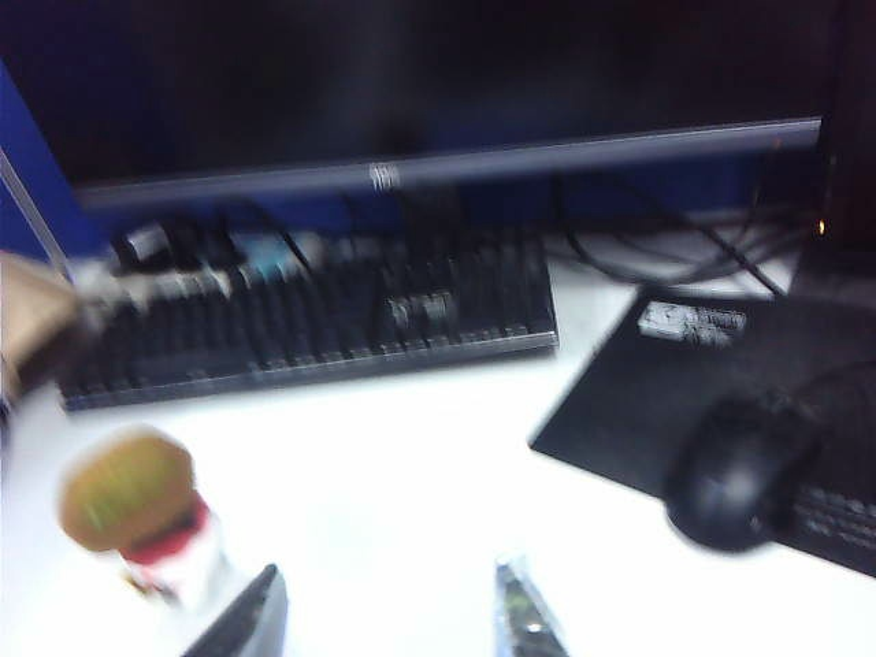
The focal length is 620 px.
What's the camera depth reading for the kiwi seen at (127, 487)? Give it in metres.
0.328

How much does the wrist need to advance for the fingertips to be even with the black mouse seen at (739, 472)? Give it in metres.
0.187

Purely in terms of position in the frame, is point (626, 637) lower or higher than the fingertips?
lower

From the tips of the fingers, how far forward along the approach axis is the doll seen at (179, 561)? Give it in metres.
0.166

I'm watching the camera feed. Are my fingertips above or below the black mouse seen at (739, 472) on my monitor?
below

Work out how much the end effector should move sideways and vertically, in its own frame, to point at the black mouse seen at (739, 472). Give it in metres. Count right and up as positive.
0.163, -0.161

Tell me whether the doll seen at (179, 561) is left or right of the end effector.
left

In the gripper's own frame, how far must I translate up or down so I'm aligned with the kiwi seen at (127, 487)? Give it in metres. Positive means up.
-0.162

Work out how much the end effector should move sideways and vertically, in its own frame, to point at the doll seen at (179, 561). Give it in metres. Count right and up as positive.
-0.144, -0.216

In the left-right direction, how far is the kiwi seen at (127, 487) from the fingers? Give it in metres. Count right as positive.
-0.161

